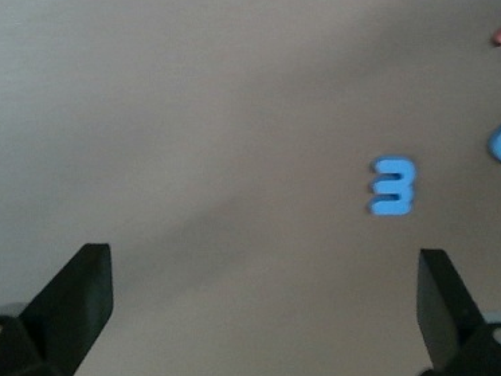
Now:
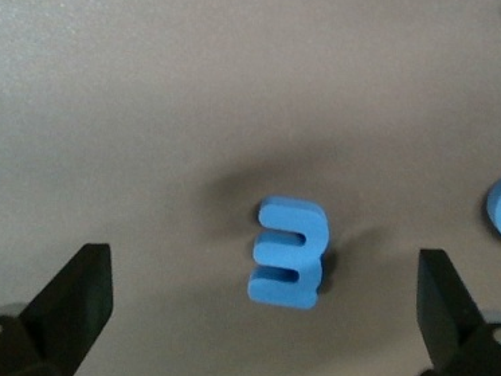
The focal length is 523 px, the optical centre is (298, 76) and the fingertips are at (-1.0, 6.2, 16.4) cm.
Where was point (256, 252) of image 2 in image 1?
[375, 188]
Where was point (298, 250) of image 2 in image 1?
[399, 182]
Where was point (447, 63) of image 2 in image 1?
[462, 74]
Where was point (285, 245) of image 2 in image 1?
[391, 181]
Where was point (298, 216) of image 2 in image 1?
[397, 164]
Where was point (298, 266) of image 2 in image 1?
[399, 191]
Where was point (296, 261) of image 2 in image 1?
[397, 188]
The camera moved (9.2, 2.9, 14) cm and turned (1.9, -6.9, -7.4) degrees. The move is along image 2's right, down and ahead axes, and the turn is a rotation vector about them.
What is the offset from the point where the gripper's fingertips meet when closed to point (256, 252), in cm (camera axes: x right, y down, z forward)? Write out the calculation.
In image 1: (375, 188)
Lens distortion: small
Corrected for the turn = (375, 188) rotated by (-1.9, 6.9, 7.4) degrees = (425, 223)
Shift in x = 425 - 256 = 169 px
Pixels from centre = 425 - 298 = 127 px
Depth = (focal length * move right - pixels from centre * move ahead) / shift = (523 * 9.2 - 127 * 14) / 169 = (4811.6 - 1778) / 169 = 3033.6 / 169 = 18.0 cm
Right of the camera = (x - centre x) * depth / focal length = (256 - 298) * 18.0 / 523 = -1.4 cm
Down from the camera = (y - centre y) * depth / focal length = (252 - 76) * 18.0 / 523 = 6.1 cm
Offset = (right, down, depth) - fingertips = (-1.4, 6.1, 18.0) - (-1.0, 6.2, 16.4) = (-0.4, -0.1, 1.6) cm
Is that point where the fingertips would close? maybe
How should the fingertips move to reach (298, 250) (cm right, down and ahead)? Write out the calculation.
In image 1: (399, 182)
Lens distortion: small
Corrected for the turn = (399, 182) rotated by (-1.9, 6.9, 7.4) degrees = (451, 220)
Shift in x = 451 - 298 = 153 px
Pixels from centre = 451 - 298 = 153 px
Depth = (focal length * move right - pixels from centre * move ahead) / shift = (523 * 9.2 - 153 * 14) / 153 = (4811.6 - 2142) / 153 = 2669.6 / 153 = 17.4 cm
Right of the camera = (x - centre x) * depth / focal length = (298 - 298) * 17.4 / 523 = 0.0 cm
Down from the camera = (y - centre y) * depth / focal length = (250 - 76) * 17.4 / 523 = 5.8 cm
Offset = (right, down, depth) - fingertips = (0.0, 5.8, 17.4) - (-1.0, 6.2, 16.4) = (1.0, -0.4, 1.0) cm
Is that point where the fingertips would close? maybe
